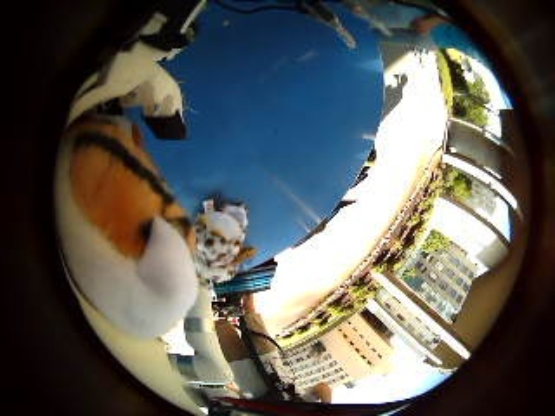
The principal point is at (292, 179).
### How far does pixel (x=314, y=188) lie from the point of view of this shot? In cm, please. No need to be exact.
The depth is 30 centimetres.

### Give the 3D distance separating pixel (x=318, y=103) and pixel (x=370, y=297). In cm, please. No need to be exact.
Close to 675 centimetres.

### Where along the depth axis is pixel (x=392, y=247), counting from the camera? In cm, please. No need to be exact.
Somewhere near 393 centimetres.

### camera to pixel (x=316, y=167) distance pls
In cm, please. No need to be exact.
Depth: 28 centimetres.

